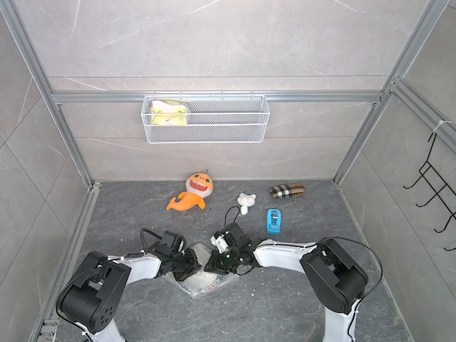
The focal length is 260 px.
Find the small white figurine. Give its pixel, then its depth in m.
(245, 201), 1.109 m
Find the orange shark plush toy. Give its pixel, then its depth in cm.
(199, 185), 109.3 cm
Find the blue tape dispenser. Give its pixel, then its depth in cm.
(274, 215), 104.5 cm
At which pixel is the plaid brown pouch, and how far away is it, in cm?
(283, 190), 114.5 cm
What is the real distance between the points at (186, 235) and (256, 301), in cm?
35.8
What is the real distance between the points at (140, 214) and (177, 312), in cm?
44.6
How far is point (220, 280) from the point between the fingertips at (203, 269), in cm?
7.4
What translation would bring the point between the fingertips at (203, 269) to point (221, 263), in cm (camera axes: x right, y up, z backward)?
5.9, 4.0, 8.4
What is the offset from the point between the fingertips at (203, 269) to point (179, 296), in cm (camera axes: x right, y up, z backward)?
-7.9, -8.4, 4.1
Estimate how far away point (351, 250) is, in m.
0.997
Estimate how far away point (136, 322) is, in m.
0.832
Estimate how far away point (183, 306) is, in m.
0.861
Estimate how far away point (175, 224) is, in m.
1.076
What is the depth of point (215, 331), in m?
0.816
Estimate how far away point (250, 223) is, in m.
1.077
